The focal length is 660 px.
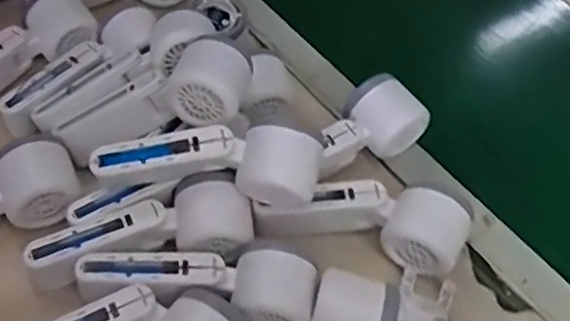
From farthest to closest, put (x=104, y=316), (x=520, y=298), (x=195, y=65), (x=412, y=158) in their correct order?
(x=412, y=158)
(x=520, y=298)
(x=195, y=65)
(x=104, y=316)

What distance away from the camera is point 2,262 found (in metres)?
0.48

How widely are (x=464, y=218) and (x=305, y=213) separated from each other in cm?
12.1

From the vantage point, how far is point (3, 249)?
483mm

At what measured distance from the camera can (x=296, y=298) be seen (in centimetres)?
45.9

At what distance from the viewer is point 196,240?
1.588ft

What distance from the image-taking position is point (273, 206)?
0.51 meters

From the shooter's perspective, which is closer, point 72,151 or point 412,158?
point 72,151

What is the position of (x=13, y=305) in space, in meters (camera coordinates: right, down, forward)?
(-0.197, 0.106, 0.473)

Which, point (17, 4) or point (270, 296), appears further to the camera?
point (17, 4)

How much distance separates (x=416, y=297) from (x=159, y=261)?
19.5cm

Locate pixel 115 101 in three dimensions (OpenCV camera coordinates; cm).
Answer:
(-13.5, -4.7, 51.7)

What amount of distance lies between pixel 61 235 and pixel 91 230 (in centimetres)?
2.1

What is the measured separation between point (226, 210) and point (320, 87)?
0.635ft

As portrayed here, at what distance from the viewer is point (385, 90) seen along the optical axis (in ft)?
1.84

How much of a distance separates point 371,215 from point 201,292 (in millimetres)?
149

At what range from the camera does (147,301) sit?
1.460 feet

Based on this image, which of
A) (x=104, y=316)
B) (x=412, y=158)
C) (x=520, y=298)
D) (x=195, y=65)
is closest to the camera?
(x=104, y=316)

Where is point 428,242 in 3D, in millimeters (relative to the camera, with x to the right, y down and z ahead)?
(107, 61, 508)

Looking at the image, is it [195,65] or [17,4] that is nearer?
[195,65]

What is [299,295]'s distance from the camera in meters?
0.46

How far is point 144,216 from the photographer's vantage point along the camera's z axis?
47.9 centimetres

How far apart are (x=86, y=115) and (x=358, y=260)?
0.25 m
